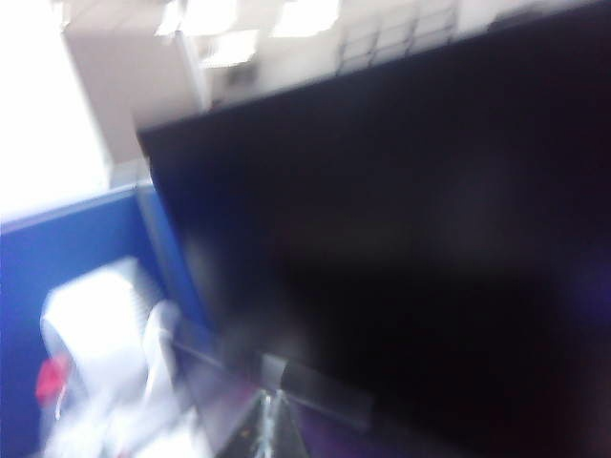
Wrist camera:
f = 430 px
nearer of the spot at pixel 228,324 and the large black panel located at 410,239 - The large black panel located at 410,239
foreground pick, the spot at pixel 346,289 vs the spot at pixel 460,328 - The spot at pixel 460,328
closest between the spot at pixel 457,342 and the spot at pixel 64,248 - The spot at pixel 457,342
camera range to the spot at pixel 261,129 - 0.393 m
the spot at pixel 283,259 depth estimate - 0.453 m
